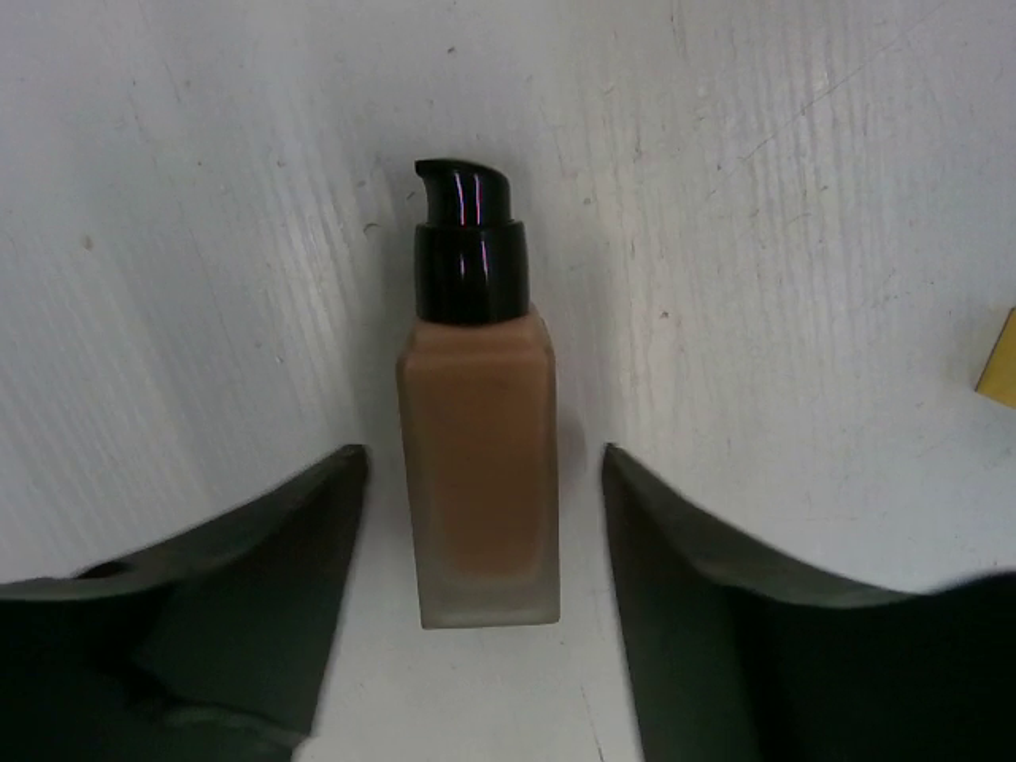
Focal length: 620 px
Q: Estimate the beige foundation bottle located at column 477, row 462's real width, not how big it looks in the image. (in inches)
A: I'd estimate 1.2 in.
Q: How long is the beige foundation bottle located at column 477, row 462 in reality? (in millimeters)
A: I'd guess 98 mm.
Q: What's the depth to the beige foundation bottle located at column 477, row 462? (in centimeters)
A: The depth is 12.6 cm.
